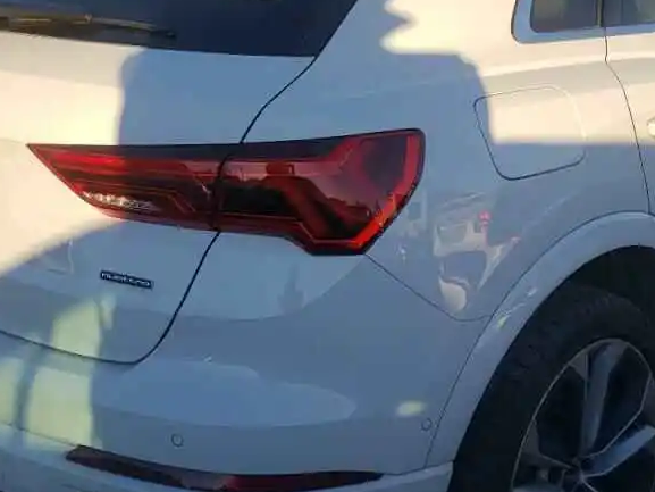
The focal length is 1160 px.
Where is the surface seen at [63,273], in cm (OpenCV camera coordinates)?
(-48, 5, 217)

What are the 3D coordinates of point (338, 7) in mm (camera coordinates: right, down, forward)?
(21, -459, 2204)

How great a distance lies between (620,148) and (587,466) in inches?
29.1

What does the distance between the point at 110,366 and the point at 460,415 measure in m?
0.67

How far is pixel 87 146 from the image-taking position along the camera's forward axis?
210 cm

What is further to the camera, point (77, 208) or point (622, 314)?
point (622, 314)

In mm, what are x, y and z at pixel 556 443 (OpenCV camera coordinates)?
(510, 437, 2586)

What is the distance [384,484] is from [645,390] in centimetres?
91

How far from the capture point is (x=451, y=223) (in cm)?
216

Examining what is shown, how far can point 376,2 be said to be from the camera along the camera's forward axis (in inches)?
88.0

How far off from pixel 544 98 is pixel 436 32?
0.95ft

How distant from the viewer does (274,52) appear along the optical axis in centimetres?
214

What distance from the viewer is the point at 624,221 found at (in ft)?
8.44

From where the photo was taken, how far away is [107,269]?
2116mm

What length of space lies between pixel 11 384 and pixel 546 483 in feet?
3.79

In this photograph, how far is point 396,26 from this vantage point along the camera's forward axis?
7.34ft

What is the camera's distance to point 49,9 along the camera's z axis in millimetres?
2435

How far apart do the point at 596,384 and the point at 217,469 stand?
38.5 inches

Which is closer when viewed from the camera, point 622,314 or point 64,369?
point 64,369

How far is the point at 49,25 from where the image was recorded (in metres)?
2.42
